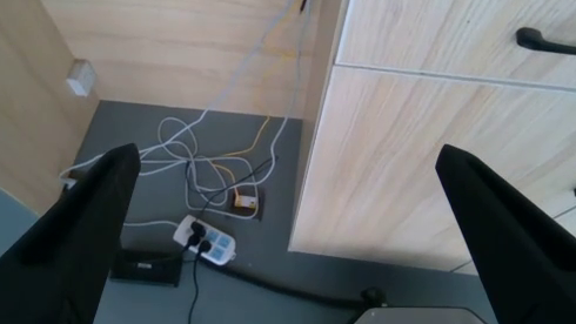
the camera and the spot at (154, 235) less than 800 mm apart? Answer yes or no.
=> no
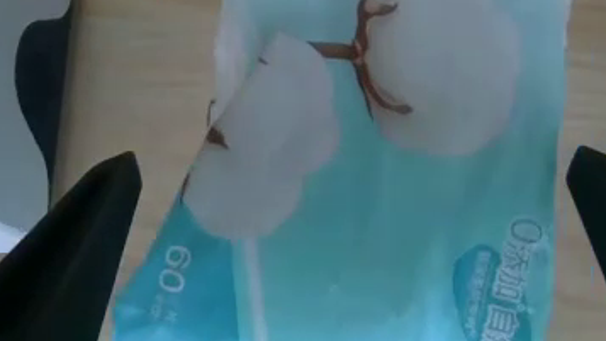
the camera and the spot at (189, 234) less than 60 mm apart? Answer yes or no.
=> no
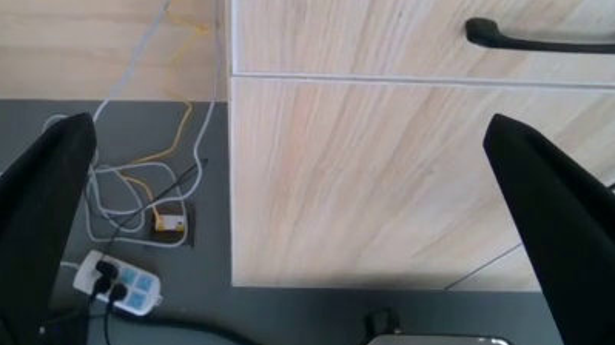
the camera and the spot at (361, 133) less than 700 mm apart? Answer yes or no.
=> yes
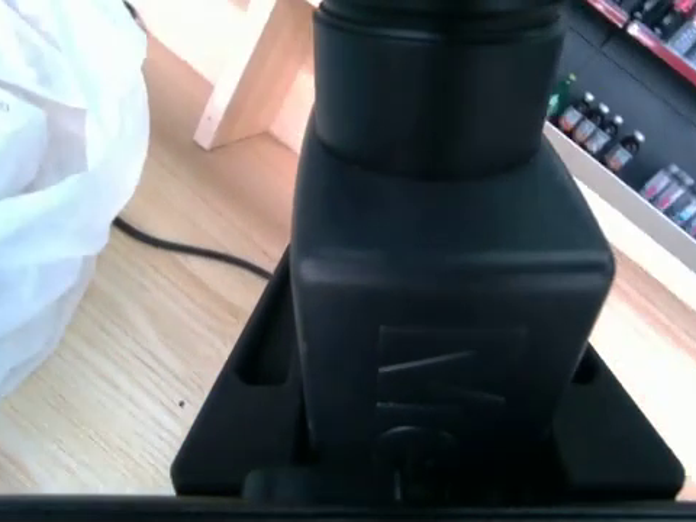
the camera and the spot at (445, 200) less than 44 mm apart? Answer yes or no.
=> no
